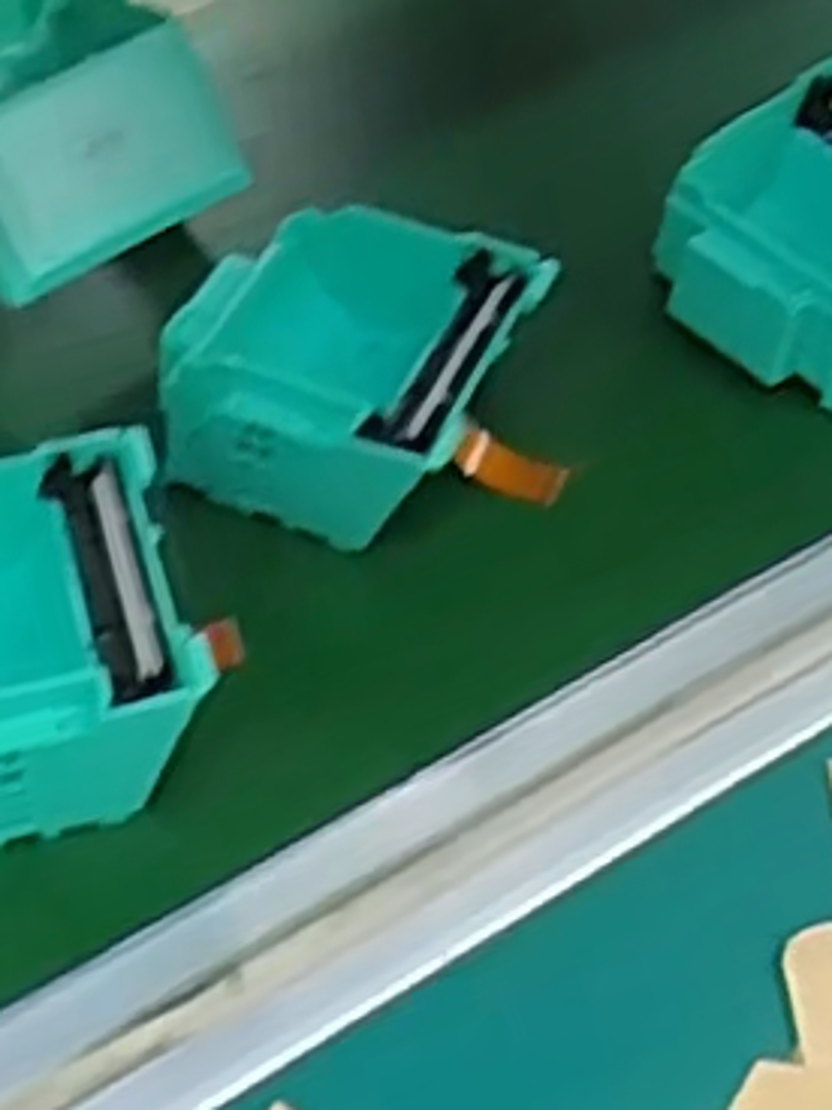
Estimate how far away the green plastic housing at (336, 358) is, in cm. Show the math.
Opposite edges: (164, 469), (566, 472)
Real span ≈ 9.6 cm
Apparent span = √((566 − 164)² + (472 − 469)²) = 402 px
Focal length ≈ 1750 px
Depth = focal length × real span / apparent span = 1750 × 9.6 / 402 = 41.8 cm
